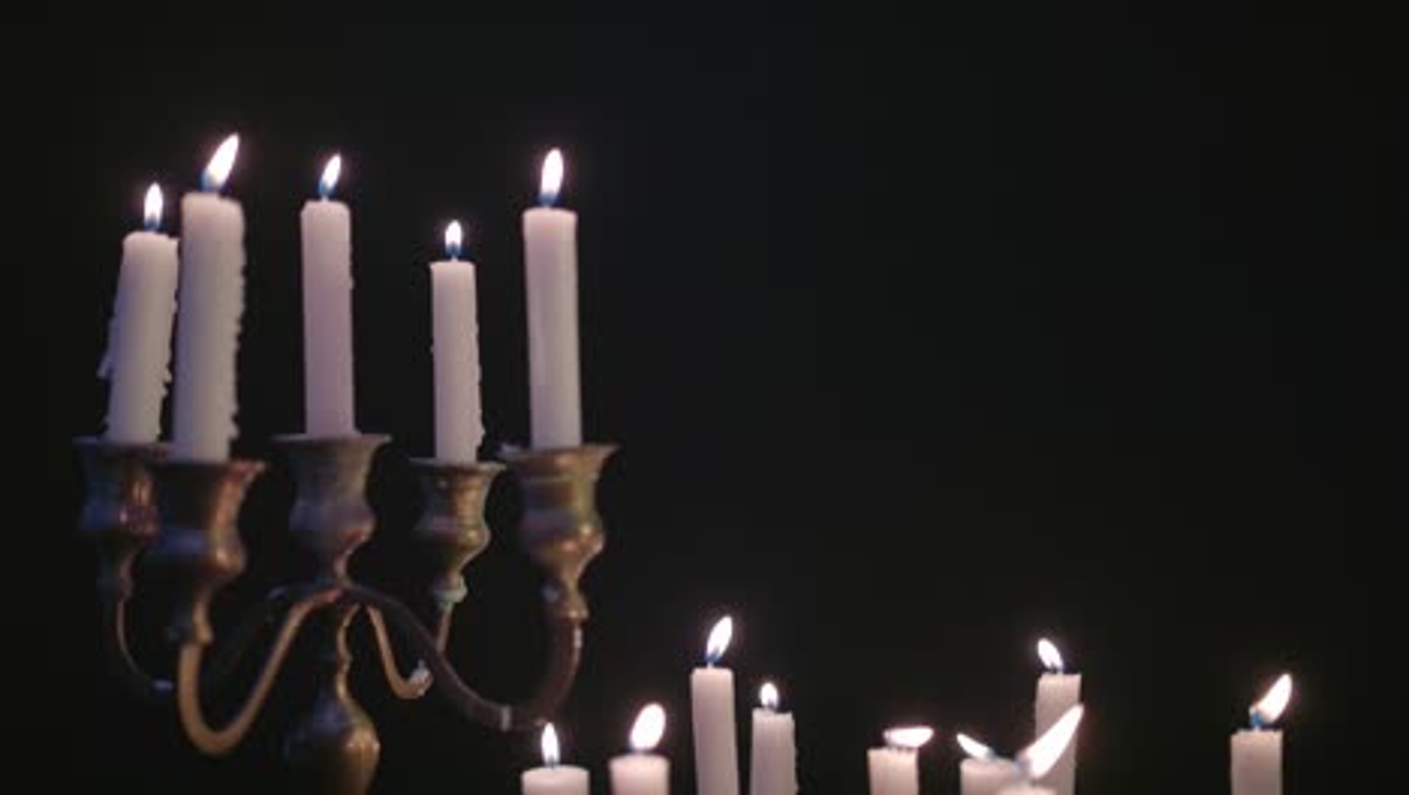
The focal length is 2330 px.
- camera depth of the candelabra arm at [462, 691]: 96.9 centimeters
- real distance the candelabra arm at [462, 691] to the white candle at [209, 314]: 19.5 centimeters
- true distance the surface at [549, 504] to the surface at [197, 341]: 15.4 centimeters
- the surface at [564, 513]–the surface at [317, 480] distance: 10.8 centimeters
- the white candle at [209, 314] camera distance: 89.0 centimeters
